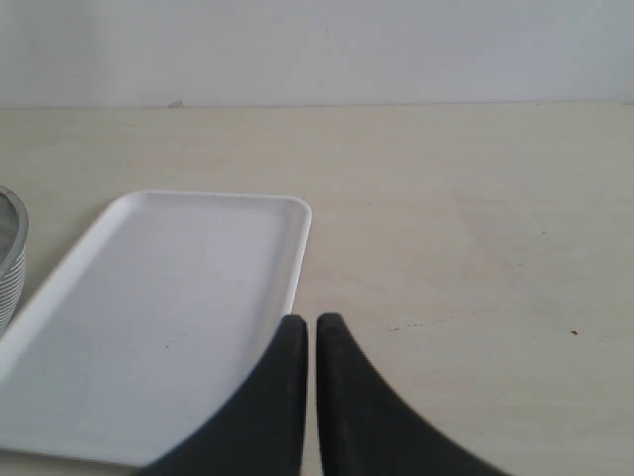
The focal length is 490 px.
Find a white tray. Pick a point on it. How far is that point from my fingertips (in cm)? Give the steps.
Where the fingertips would meet: at (313, 346), depth: about 12.0 cm
White tray: at (155, 317), depth: about 37.1 cm
Ahead = object depth - fingertip depth = 37.1 - 12.0 = 25.1 cm
Right of the fingertips: about -12.1 cm
Down from the fingertips: about 4.5 cm
Straight-line distance = sqrt(ahead^2 + right^2 + down^2) = sqrt(25.1^2 + (-12.1)^2 + 4.5^2) = 28.2 cm
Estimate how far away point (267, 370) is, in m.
0.088
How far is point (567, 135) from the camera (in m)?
0.592
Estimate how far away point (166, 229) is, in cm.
46.1
